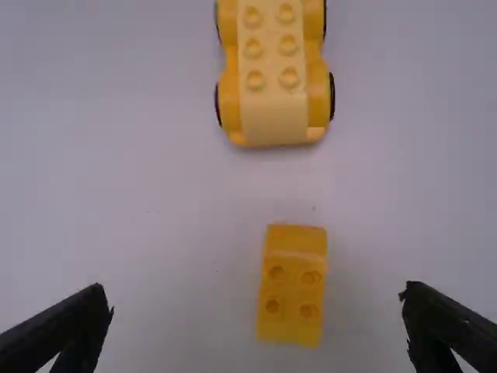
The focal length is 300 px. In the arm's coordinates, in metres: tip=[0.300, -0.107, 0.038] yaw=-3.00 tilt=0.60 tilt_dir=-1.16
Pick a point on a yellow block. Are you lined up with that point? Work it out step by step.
Yellow block: pixel (293, 262)
Spot straight below the gripper: (275, 273)
Gap right in the image ≈ 0.008 m
Gap up in the image ≈ 0.005 m
Image right, in the arm's axes = (cos(yaw), sin(yaw)) = (cos(-3.00), sin(-3.00)) = (-0.990, -0.141)
Image up, in the arm's axes = (-sin(yaw), cos(yaw)) = (0.141, -0.990)
Move = gap right × image right + gap up × image up = 0.008 × (-0.990, -0.141) + 0.005 × (0.141, -0.990) = (-0.007, -0.006) m
Target = tip + move = (0.300, -0.107) + (-0.007, -0.006) = (0.293, -0.113) m
Distance to move = √((-0.007)² + (-0.006)²) = 0.009 m
Lined up (within 0.02 m)? 0.009 < 0.02, so yes
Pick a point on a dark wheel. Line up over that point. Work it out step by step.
Dark wheel: pixel (331, 79)
Spot straight below the gripper: (275, 273)
Gap right in the image ≈ 0.029 m
Gap up in the image ≈ 0.095 m
Image right, in the arm's axes = (cos(yaw), sin(yaw)) = (cos(-3.00), sin(-3.00)) = (-0.990, -0.141)
Image up, in the arm's axes = (-sin(yaw), cos(yaw)) = (0.141, -0.990)
Move = gap right × image right + gap up × image up = 0.029 × (-0.990, -0.141) + 0.095 × (0.141, -0.990) = (-0.015, -0.098) m
Target = tip + move = (0.300, -0.107) + (-0.015, -0.098) = (0.285, -0.205) m
Distance to move = √((-0.015)² + (-0.098)²) = 0.099 m
Already lined up (within 0.02 m)? 0.099 ≥ 0.02, so no
